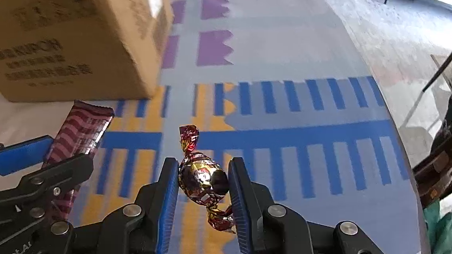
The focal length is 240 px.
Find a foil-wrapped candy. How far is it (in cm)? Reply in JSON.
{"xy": [202, 177], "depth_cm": 10.8}
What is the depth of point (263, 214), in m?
0.073
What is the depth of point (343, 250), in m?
0.052
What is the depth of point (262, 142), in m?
0.194
